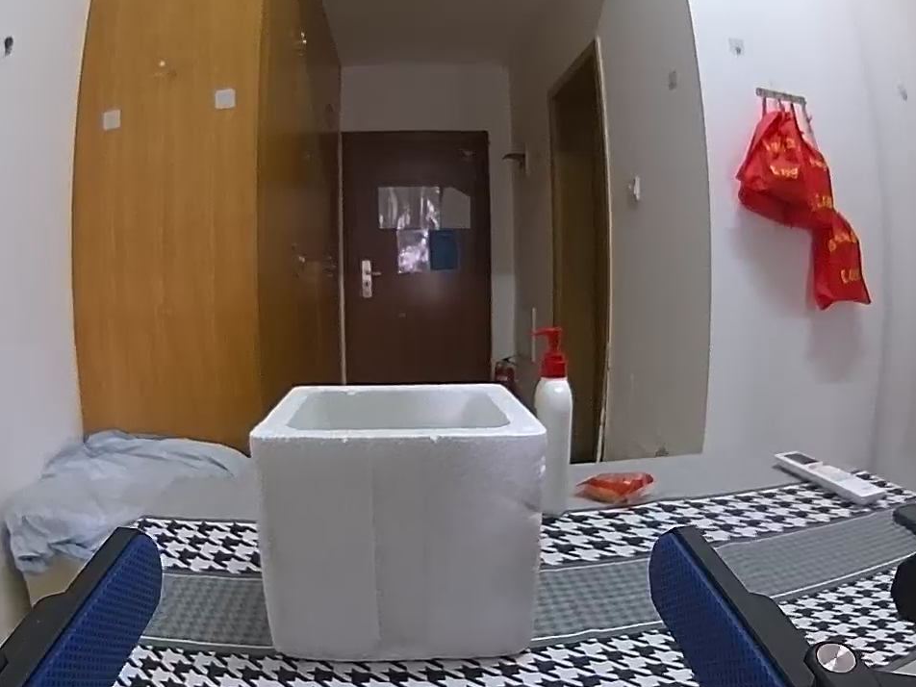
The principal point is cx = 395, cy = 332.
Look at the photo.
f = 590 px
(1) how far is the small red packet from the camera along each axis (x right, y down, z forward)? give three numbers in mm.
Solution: [244, 147, 637]
